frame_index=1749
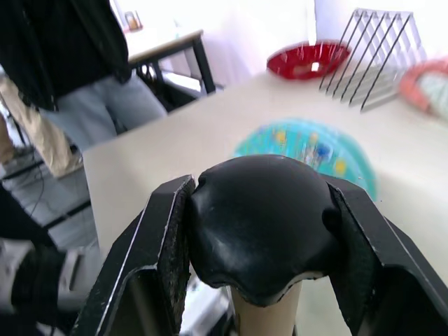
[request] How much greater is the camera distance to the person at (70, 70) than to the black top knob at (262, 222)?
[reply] 86.2 cm
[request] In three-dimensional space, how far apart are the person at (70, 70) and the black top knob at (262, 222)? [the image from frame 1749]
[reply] 107.0 cm
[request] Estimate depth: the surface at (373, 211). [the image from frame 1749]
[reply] 6.9 cm
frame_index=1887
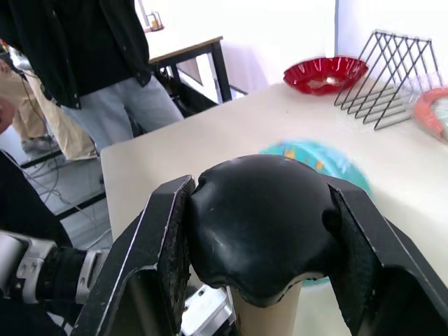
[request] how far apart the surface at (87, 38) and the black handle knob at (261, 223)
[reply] 106.9 cm
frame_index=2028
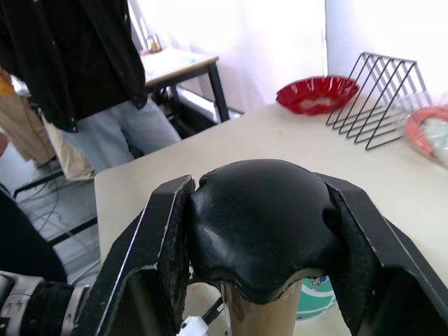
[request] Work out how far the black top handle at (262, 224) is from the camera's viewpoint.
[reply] 6.5 cm
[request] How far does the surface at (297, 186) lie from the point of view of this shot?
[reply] 7.4 cm
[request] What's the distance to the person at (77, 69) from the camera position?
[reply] 93.4 cm
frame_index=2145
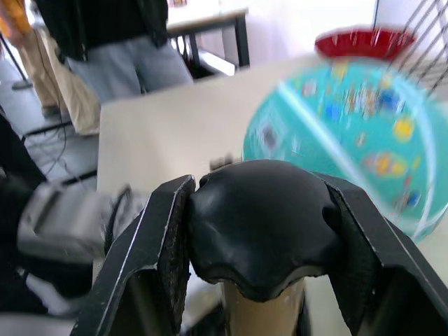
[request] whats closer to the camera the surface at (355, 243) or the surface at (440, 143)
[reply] The surface at (355, 243)
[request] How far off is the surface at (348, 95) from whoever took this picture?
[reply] 17.3 cm
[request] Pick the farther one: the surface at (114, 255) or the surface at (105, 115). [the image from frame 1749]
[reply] The surface at (105, 115)
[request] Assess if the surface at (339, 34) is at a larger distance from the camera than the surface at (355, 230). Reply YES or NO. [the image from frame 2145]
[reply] YES
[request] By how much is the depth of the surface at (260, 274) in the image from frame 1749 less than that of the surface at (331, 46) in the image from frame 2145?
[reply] 66.9 cm
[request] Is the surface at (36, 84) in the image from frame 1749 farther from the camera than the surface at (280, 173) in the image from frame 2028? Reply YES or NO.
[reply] YES
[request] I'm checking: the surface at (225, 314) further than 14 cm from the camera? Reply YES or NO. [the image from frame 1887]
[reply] YES
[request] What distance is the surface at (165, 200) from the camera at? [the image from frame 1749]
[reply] 7.7 cm
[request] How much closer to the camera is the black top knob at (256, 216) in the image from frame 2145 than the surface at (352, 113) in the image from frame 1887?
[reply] 57.0 cm
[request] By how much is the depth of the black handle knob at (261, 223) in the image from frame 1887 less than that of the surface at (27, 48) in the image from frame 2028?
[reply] 78.4 cm
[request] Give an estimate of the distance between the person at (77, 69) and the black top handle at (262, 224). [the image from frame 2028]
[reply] 106.5 cm
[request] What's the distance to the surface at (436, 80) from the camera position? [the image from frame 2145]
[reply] 50.5 cm
